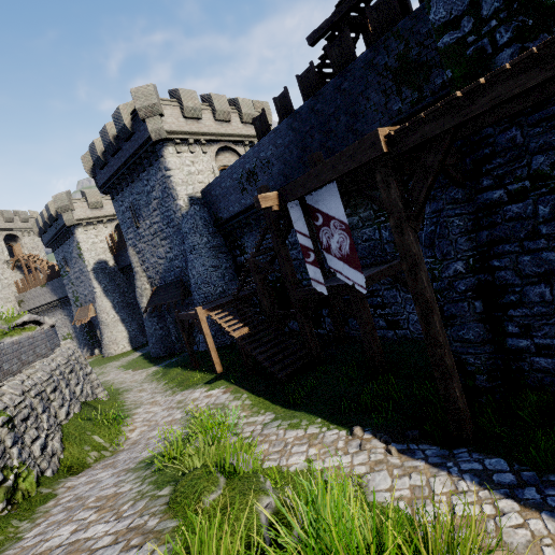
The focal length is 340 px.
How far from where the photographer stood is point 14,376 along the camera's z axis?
35.7ft

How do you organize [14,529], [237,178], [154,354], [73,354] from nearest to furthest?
[14,529]
[73,354]
[237,178]
[154,354]

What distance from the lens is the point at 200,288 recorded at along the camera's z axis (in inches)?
866

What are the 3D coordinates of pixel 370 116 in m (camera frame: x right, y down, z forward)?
(3.24, -5.59, 11.53)

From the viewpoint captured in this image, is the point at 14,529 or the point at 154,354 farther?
the point at 154,354

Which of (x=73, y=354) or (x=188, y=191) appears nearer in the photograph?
(x=73, y=354)

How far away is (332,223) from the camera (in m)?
8.23

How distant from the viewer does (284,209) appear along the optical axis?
9175mm

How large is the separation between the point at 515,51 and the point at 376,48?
5.51 m

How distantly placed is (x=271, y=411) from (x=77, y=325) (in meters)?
40.4

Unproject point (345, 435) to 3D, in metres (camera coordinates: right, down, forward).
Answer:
(1.55, 3.49, 7.74)

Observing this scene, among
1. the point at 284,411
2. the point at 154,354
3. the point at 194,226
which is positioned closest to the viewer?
the point at 284,411

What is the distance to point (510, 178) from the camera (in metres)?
6.54

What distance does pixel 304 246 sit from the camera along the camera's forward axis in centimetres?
893

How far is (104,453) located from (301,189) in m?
10.3

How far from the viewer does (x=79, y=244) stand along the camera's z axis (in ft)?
120

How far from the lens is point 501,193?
21.9ft

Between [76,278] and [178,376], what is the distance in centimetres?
2759

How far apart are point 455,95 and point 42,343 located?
1605 cm

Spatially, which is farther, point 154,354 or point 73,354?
point 154,354

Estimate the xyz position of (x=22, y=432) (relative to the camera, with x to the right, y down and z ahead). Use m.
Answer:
(-6.32, 3.83, 9.11)

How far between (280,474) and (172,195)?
1940cm

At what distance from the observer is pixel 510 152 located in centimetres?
645
